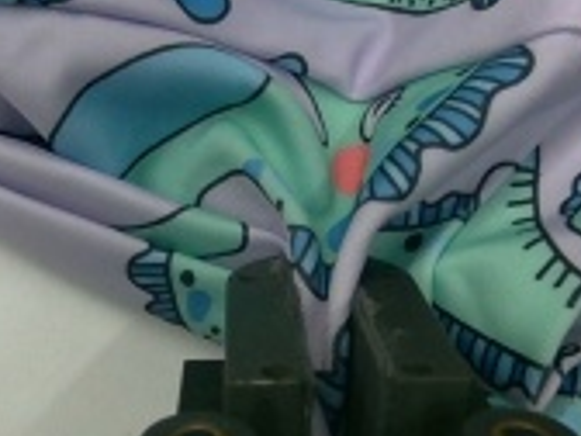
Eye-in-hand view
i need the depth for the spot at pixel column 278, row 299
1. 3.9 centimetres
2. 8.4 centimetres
2
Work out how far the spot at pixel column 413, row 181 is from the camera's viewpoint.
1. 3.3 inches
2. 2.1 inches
1
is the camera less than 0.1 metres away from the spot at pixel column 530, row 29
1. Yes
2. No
1
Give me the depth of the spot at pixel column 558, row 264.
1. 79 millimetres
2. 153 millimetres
1
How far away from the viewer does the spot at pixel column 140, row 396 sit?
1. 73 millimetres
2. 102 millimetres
2
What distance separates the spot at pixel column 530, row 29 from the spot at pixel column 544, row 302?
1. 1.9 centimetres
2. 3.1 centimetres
2
